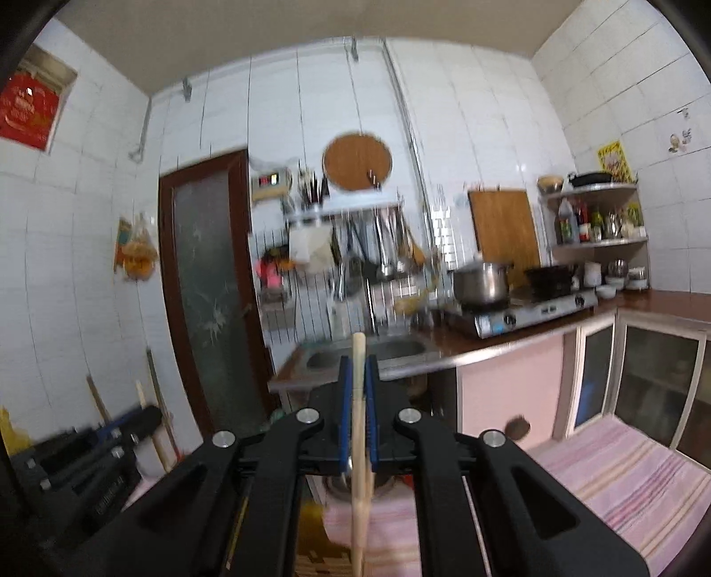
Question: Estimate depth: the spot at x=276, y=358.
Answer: 1.41 m.

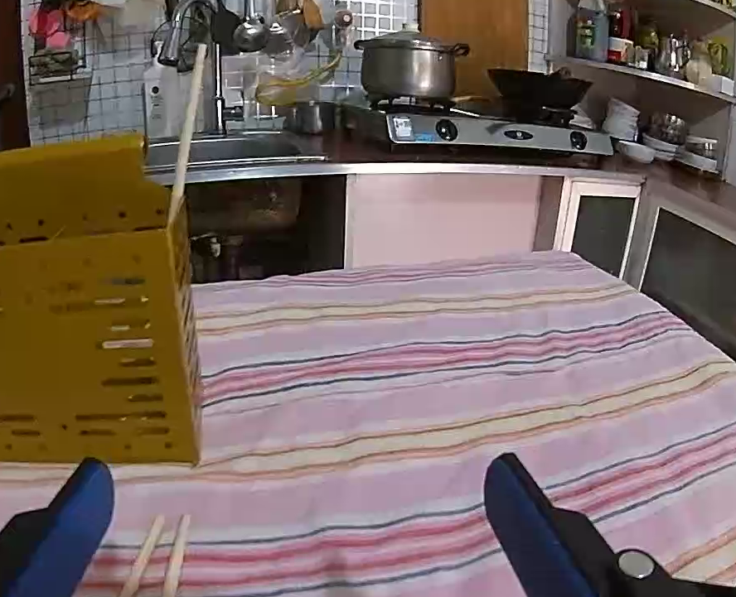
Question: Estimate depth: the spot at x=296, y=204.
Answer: 1.13 m.

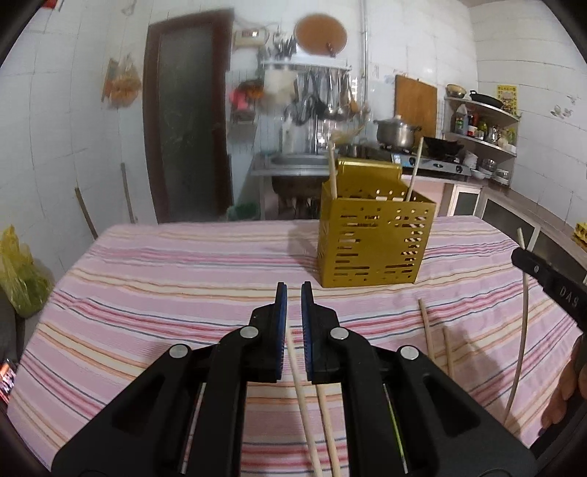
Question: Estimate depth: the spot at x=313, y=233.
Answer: 0.44 m.

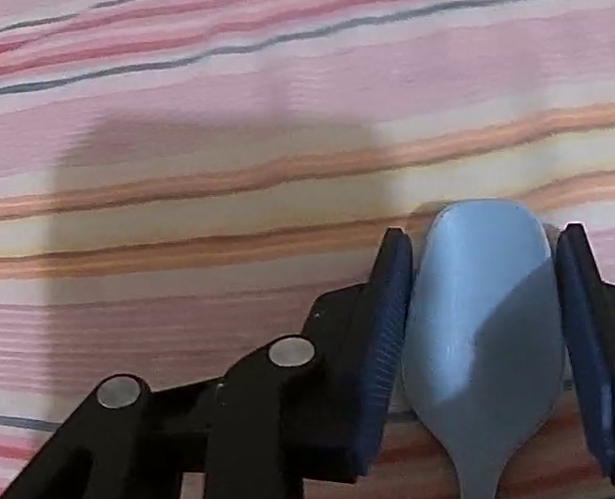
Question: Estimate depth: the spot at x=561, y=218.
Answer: 0.13 m.

